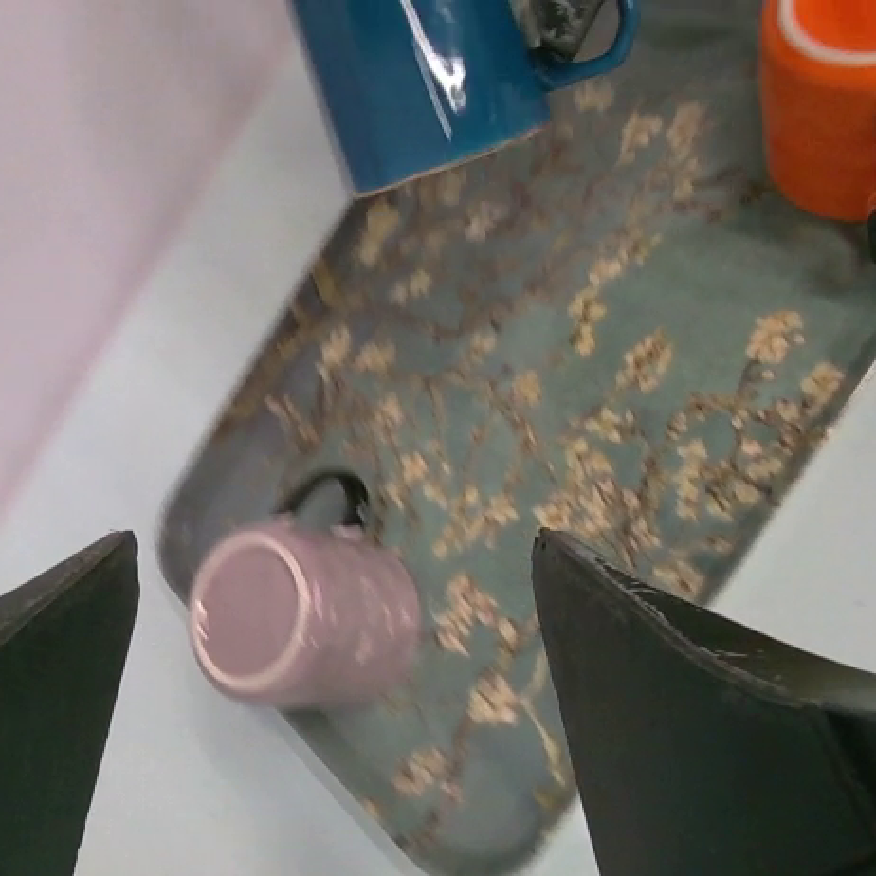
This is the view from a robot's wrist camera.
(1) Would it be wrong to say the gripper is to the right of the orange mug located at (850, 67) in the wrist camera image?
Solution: yes
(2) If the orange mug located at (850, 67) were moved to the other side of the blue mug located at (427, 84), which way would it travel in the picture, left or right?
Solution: left
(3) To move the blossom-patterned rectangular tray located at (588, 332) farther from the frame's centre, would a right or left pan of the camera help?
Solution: left
